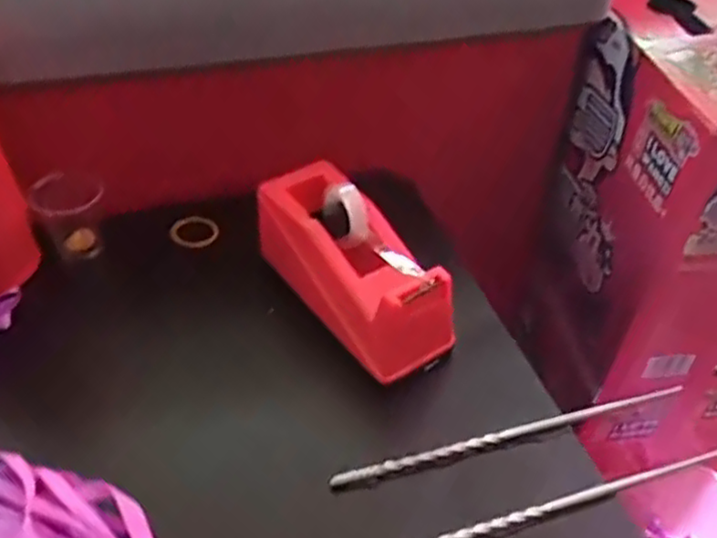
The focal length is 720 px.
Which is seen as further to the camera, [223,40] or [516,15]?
[516,15]

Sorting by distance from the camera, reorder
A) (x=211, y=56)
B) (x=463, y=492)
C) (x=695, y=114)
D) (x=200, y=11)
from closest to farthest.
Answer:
(x=463, y=492) → (x=695, y=114) → (x=200, y=11) → (x=211, y=56)

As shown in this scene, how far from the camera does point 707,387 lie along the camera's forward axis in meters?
0.699

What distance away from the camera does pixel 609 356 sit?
64.4 centimetres

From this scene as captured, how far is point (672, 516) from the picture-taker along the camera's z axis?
0.818 m

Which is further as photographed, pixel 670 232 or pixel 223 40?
pixel 223 40

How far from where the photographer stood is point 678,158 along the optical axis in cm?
50.3

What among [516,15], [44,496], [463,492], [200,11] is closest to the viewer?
[44,496]

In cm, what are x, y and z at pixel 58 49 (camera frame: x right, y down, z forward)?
(-25.7, -18.8, 61.5)

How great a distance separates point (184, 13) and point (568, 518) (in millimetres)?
452

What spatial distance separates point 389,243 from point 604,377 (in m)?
0.304

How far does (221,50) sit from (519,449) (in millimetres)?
405

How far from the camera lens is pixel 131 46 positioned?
1.996ft

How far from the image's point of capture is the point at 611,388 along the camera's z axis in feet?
2.165

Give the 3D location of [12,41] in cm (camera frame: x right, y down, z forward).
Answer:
(-29.6, -19.4, 61.1)

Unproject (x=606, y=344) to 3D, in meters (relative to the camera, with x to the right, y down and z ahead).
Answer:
(0.221, 0.067, 0.638)

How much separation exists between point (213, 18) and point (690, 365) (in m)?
0.500

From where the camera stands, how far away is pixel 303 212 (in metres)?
0.461

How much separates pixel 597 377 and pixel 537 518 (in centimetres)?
31.0

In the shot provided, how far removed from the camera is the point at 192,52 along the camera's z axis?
0.615 m

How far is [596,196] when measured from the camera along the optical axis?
0.634m

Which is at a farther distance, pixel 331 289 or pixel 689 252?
pixel 689 252
